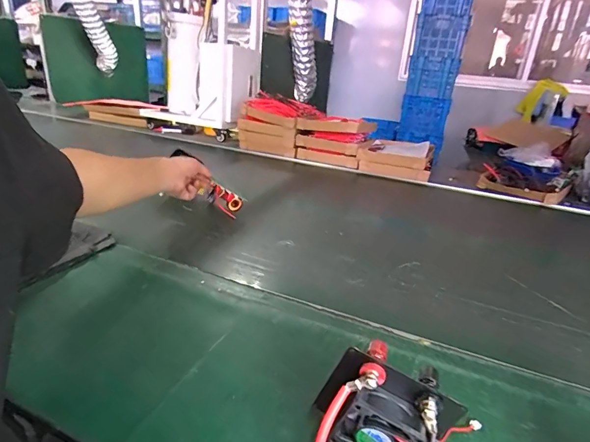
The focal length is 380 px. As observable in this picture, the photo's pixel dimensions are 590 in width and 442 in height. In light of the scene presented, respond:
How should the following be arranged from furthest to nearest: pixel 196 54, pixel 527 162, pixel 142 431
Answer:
pixel 196 54 → pixel 527 162 → pixel 142 431

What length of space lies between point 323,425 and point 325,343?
165 mm

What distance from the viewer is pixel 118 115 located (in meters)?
1.694

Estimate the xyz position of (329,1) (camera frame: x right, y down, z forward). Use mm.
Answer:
(208, -1325, 2275)

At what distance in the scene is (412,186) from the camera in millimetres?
1251

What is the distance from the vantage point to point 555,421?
38.0 centimetres

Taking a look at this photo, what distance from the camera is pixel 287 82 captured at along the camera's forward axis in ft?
6.348

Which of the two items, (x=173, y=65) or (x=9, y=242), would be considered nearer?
(x=9, y=242)

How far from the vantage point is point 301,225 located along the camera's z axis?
1.204m

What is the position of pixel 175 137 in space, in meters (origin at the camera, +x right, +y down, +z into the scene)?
(-0.516, -0.362, 1.638)

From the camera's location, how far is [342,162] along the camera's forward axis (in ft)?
4.323

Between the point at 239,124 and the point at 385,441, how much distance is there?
1314 mm

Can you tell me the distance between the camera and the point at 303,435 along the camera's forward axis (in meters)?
0.351

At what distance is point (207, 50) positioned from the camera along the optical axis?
145.8cm

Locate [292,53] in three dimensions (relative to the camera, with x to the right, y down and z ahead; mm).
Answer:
(-11, -816, 1835)

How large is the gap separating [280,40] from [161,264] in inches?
60.70

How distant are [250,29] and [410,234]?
1151 millimetres

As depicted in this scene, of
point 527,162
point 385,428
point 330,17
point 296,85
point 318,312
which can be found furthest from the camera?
point 330,17

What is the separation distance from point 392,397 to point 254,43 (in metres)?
1.631

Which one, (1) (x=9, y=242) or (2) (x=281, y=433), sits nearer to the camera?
(1) (x=9, y=242)

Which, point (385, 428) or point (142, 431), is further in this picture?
point (142, 431)

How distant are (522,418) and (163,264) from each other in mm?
516

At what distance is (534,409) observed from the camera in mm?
393
